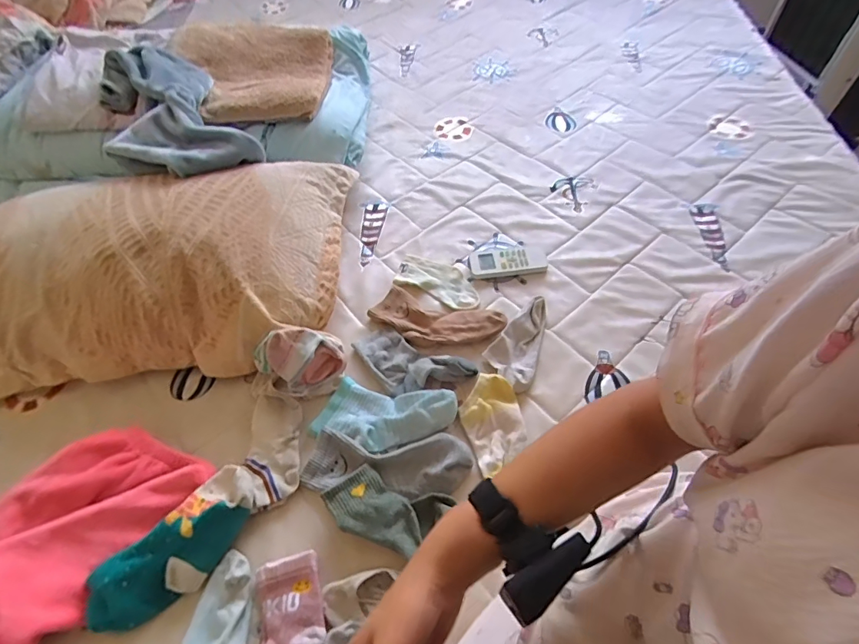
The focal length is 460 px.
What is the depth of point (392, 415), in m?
0.597
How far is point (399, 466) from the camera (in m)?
0.565
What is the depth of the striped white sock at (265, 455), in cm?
59.1
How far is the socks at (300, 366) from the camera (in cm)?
64.1
